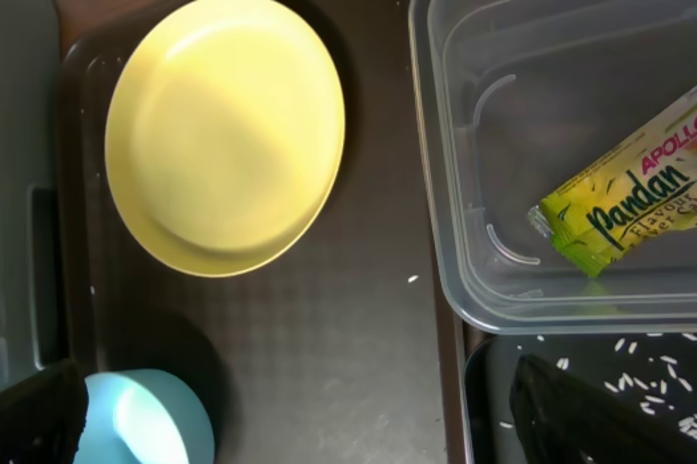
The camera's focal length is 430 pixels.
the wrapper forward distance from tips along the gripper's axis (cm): 11.9
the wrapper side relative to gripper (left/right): right
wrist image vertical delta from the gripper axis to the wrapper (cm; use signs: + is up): 1.7
